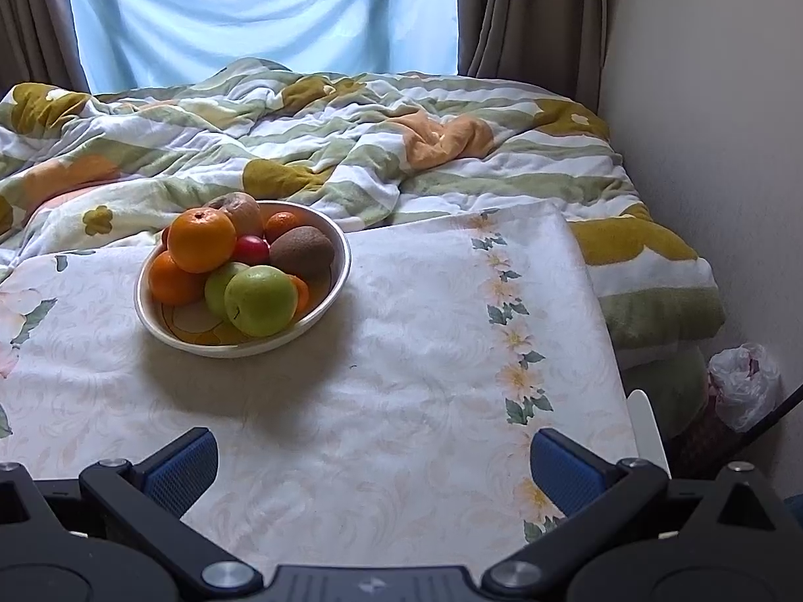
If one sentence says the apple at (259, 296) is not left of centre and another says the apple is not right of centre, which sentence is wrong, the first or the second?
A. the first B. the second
A. the first
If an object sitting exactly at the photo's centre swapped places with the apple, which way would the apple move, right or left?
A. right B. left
A. right
